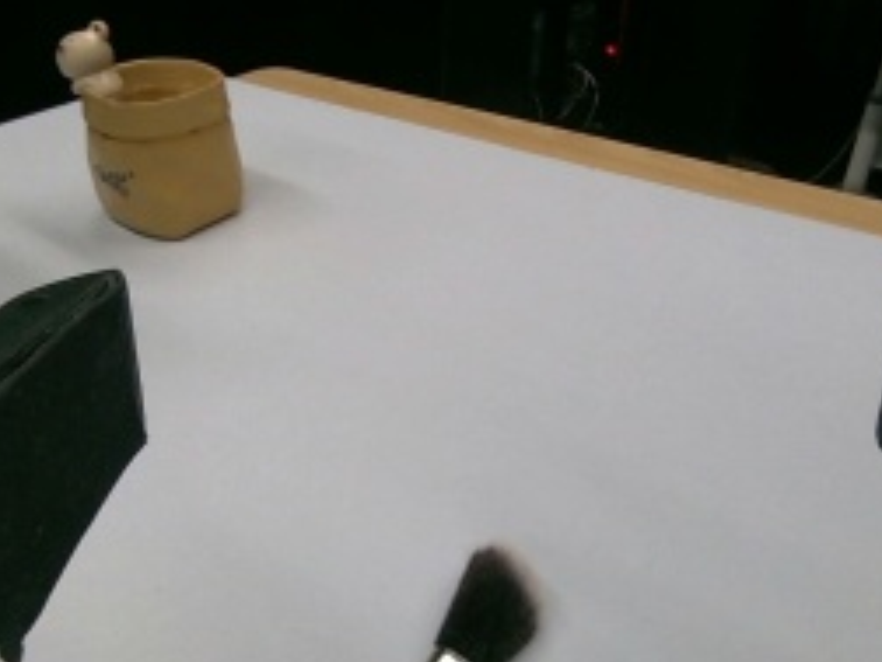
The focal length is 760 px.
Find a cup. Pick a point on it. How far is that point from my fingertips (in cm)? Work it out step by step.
Where the fingertips would meet: pixel (499, 324), depth ~ 11.2 cm
Cup: pixel (159, 131), depth ~ 37.4 cm
Ahead = object depth - fingertip depth = 37.4 - 11.2 = 26.2 cm
Right of the fingertips ~ -14.6 cm
Down from the fingertips ~ -7.6 cm
Total distance = sqrt(ahead**2 + right**2 + down**2) = sqrt(26.2**2 + (-14.6)**2 + (-7.6)**2) = 30.9 cm
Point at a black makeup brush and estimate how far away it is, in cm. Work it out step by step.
Pixel: (488, 625)
Edges: (450, 613), (524, 644)
Size in pixels = sqrt((524 - 450)**2 + (644 - 613)**2) = 80 px
Actual size ~ 2.1 cm
Depth = focal length * actual size / size in pixels = 760 * 2.1 / 80 = 19.9 cm
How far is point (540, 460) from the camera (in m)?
0.262
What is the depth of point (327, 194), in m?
0.450
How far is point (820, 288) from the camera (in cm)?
35.2
